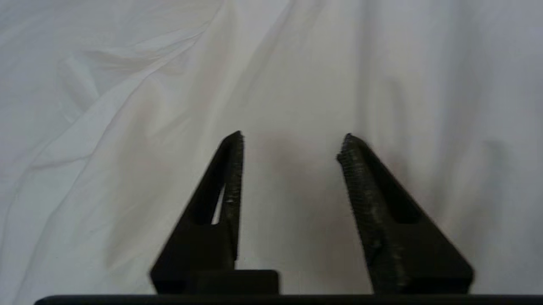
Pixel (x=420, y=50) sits 0.149 m from the camera.
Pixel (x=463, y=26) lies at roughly 0.144 m from the camera.
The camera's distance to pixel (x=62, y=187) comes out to 0.199 m.
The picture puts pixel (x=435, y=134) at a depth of 0.145 m.
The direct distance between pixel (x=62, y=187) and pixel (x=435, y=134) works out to 0.251 m.
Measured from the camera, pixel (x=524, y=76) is 0.134 m away.
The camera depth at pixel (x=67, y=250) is 0.188 m.
